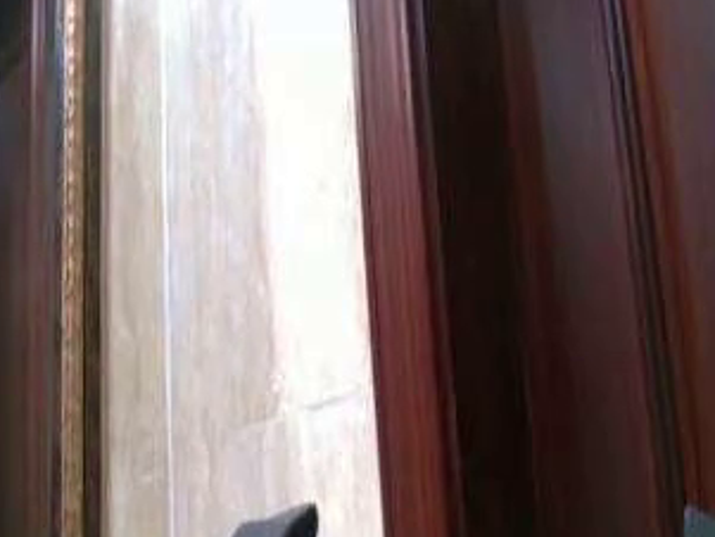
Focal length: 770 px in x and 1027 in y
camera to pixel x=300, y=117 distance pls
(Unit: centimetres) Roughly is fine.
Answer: Maybe 82cm.
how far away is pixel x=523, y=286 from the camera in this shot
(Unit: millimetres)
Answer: Roughly 680mm.
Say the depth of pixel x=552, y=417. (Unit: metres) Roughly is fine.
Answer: I'd estimate 0.64m.
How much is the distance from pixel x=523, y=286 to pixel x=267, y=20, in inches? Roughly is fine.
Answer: Estimated: 15in.
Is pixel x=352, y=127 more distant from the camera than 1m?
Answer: No
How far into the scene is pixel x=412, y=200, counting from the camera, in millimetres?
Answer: 655mm.
